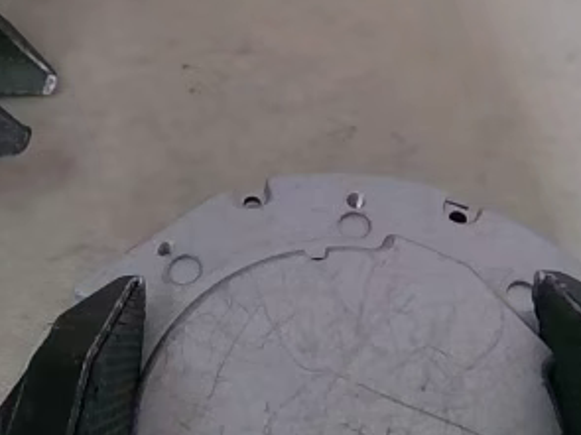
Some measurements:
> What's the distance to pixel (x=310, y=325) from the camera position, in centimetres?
10.1cm
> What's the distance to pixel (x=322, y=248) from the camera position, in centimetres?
10.8cm
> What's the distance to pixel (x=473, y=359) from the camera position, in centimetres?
9.9cm
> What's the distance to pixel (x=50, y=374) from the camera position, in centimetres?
7.8cm
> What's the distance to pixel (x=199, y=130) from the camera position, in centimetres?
17.0cm
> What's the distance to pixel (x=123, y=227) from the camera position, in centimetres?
15.4cm
